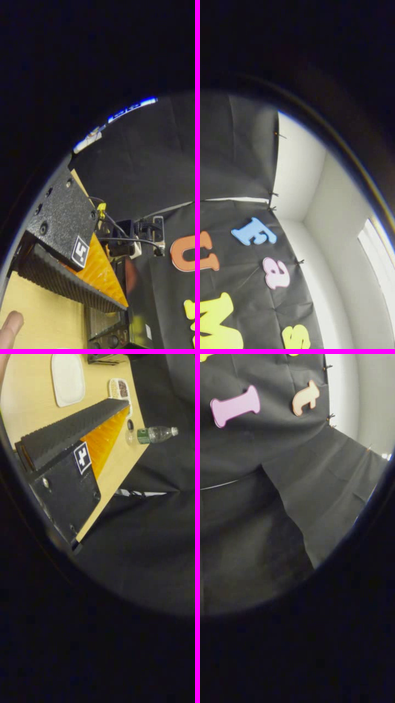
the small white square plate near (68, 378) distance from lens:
339 mm
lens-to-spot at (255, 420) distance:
877 mm
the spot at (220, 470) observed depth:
837 mm
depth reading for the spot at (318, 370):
919 mm
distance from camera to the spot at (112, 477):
376 mm
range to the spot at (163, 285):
936 mm
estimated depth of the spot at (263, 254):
941 mm
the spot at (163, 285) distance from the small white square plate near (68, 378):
770 mm
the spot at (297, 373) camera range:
914 mm
